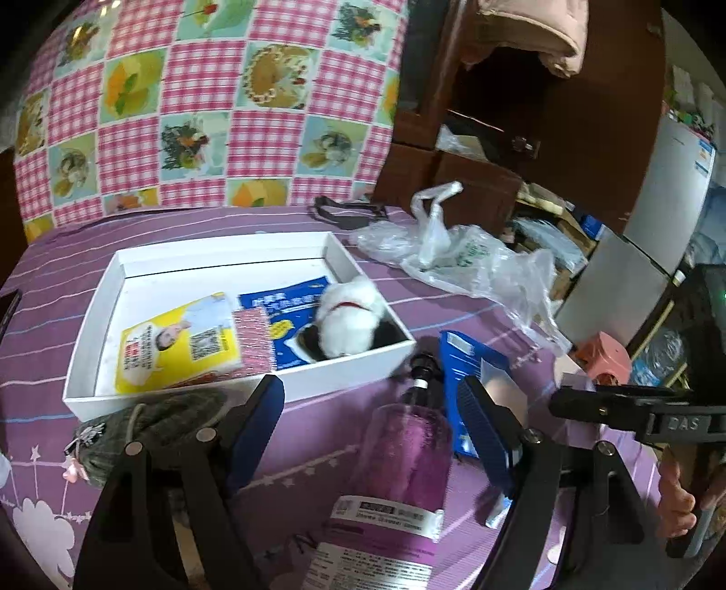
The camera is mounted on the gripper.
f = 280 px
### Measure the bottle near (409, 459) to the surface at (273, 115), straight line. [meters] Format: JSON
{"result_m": 0.485}

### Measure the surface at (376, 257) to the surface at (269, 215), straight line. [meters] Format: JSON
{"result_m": 0.210}

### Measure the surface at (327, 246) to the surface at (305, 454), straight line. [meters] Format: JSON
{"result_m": 0.248}

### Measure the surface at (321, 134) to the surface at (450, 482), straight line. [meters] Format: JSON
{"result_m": 0.517}

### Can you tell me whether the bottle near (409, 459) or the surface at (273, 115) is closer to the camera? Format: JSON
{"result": "bottle near (409, 459)"}

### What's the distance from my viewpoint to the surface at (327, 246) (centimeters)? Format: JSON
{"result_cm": 33.9}

